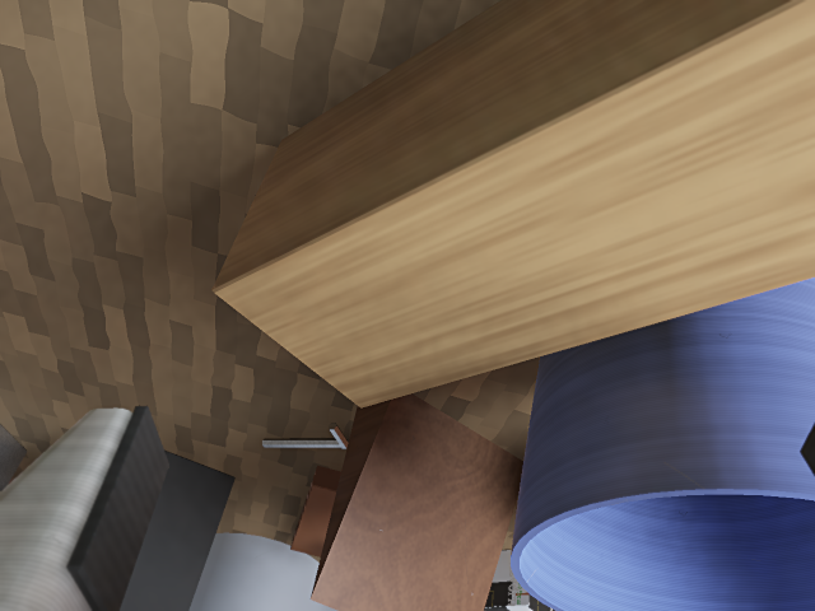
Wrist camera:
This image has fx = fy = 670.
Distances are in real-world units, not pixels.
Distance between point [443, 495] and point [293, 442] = 77 mm
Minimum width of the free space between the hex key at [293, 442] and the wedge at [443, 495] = 18 mm
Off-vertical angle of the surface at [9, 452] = 0°
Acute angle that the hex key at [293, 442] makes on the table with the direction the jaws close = 15°
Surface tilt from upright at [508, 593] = 0°
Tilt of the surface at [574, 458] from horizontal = 86°
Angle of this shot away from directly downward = 50°
